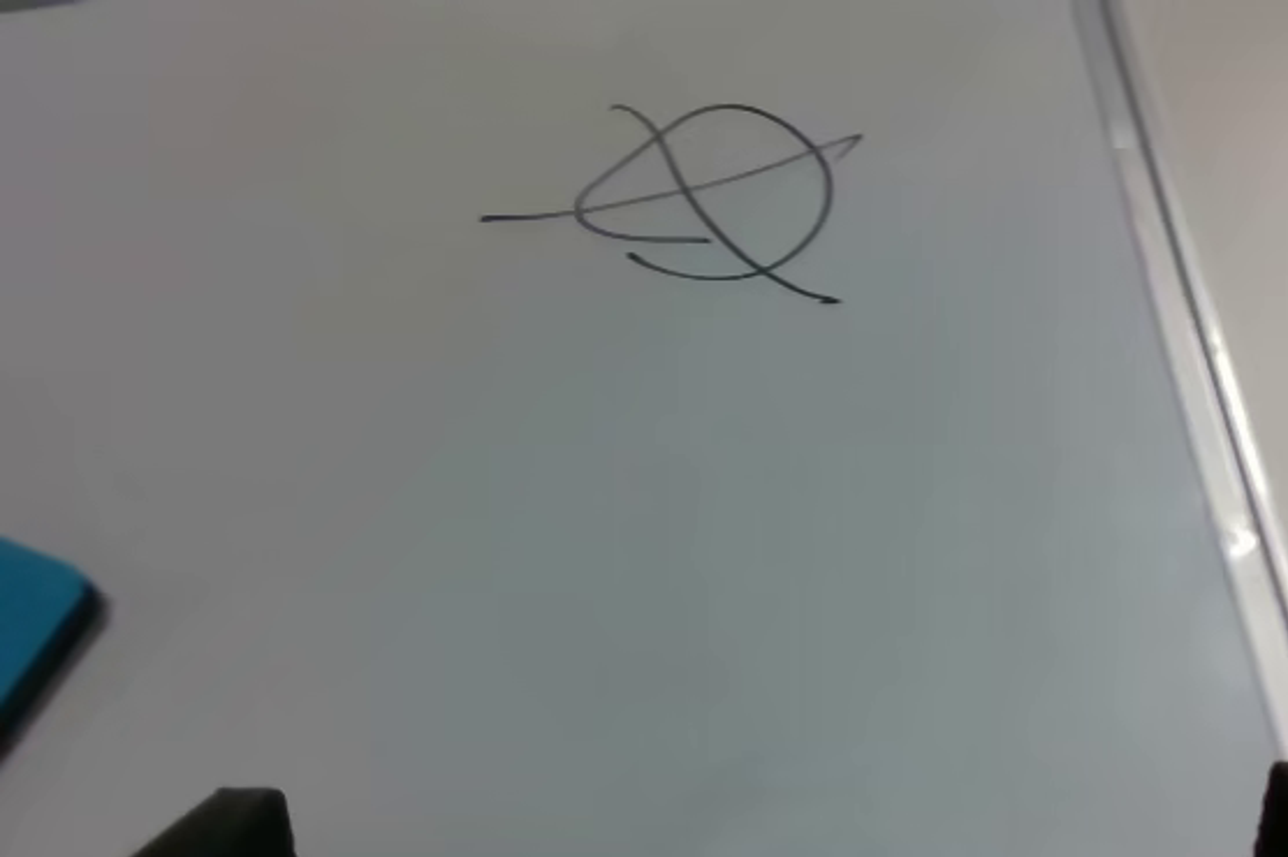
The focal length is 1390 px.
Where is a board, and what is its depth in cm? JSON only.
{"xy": [811, 696], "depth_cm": 40.6}
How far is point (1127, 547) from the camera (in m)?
0.419
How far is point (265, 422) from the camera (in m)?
0.496
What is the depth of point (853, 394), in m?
0.467
